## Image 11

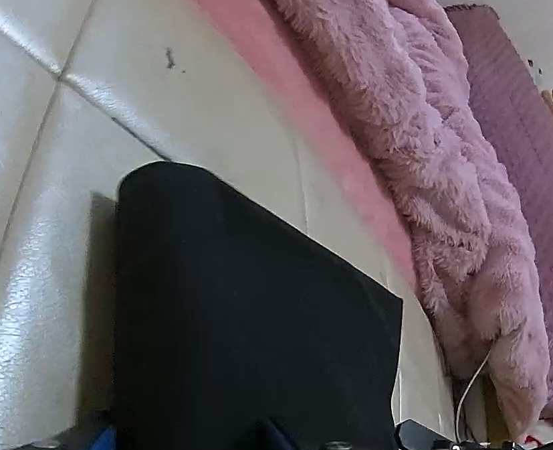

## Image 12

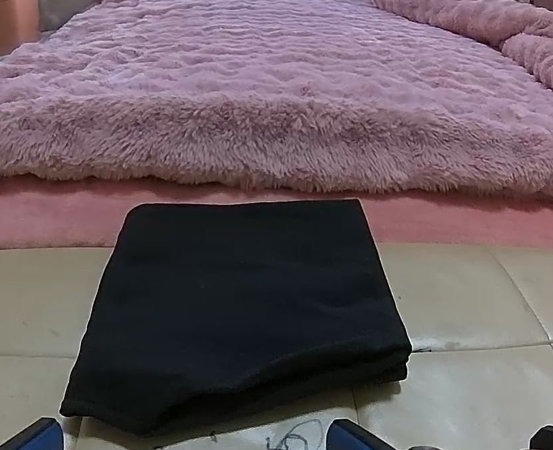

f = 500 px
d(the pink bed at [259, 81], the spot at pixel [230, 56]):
0.286 m
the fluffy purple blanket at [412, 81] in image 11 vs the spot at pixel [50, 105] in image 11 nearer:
the spot at pixel [50, 105] in image 11
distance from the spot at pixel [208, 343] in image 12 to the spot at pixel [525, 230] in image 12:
0.435 m
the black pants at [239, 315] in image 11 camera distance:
0.162 m
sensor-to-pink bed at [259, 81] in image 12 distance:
0.636 m
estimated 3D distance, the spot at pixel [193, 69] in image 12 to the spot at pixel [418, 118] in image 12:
0.365 m
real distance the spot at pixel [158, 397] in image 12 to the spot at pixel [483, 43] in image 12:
1.552 m
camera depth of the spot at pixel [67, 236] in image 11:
0.156 m
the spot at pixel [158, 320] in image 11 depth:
0.140 m
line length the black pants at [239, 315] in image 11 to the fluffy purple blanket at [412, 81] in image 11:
0.445 m
